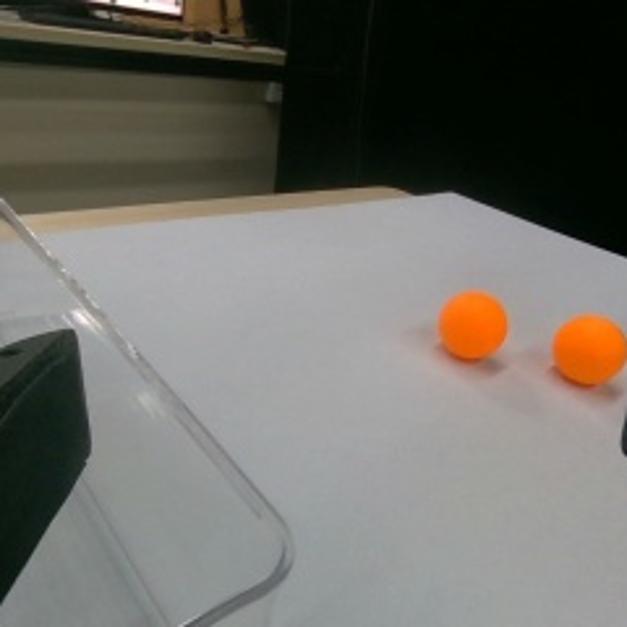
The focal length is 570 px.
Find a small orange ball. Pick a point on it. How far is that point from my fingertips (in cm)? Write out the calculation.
Where the fingertips would meet: at (349, 346), depth ≈ 11.2 cm
Small orange ball: at (471, 314), depth ≈ 32.1 cm
Ahead = object depth - fingertip depth = 32.1 - 11.2 = 20.9 cm
Right of the fingertips ≈ 8.9 cm
Down from the fingertips ≈ -0.5 cm
Distance = √(ahead² + right² + down²) = √(20.9² + 8.9² + (-0.5)²) = 22.7 cm
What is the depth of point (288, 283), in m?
0.40
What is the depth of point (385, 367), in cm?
31.8
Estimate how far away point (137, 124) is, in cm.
155.4
